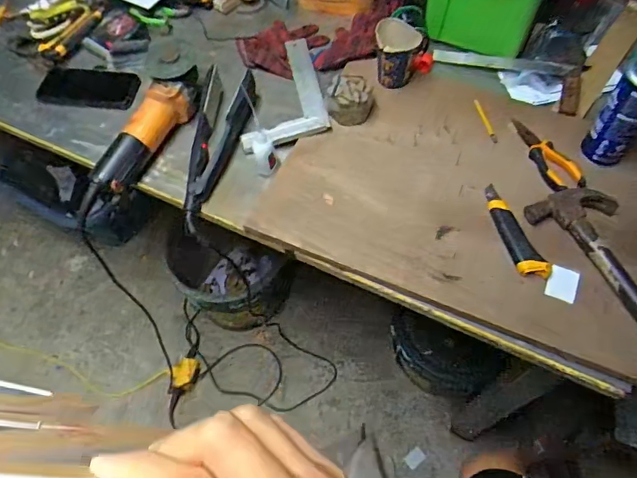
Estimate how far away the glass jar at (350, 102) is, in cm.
80.6
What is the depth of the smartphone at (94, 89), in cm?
89.5
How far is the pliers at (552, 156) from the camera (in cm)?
77.2
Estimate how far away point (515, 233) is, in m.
0.688
